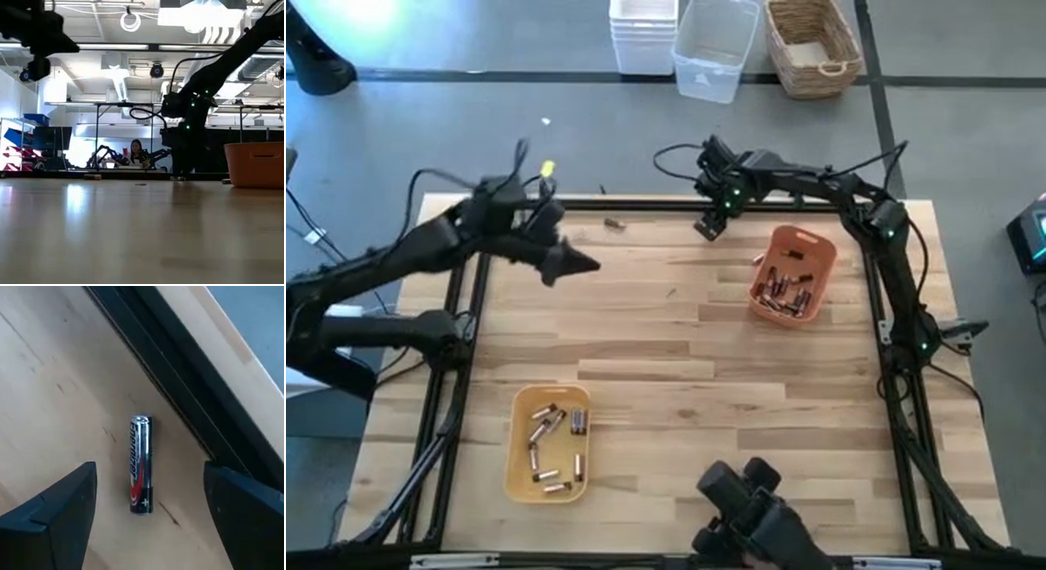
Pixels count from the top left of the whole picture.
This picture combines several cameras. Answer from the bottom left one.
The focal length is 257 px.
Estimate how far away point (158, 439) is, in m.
0.115
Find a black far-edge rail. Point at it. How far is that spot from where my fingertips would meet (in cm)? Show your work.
Where the fingertips would meet: pixel (155, 471), depth ≈ 10.9 cm
Black far-edge rail: pixel (177, 380), depth ≈ 10.5 cm
Forward = object depth − fingertip depth = 10.5 − 10.9 = -0.4 cm
Right of the fingertips ≈ 0.9 cm
Down from the fingertips ≈ -3.8 cm
Distance = √(forward² + right² + down²) = √((-0.4)² + 0.9² + (-3.8)²) = 3.9 cm
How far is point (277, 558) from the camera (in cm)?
6.2
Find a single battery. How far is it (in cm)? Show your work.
Location: (140, 465)
Edges: (141, 416), (141, 513)
Size in pixels = 513 − 416 = 97 px
True size ≈ 4.3 cm
Depth = focal length × true size / size in pixels = 257 × 4.3 / 97 = 11.4 cm
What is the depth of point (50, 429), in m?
0.115
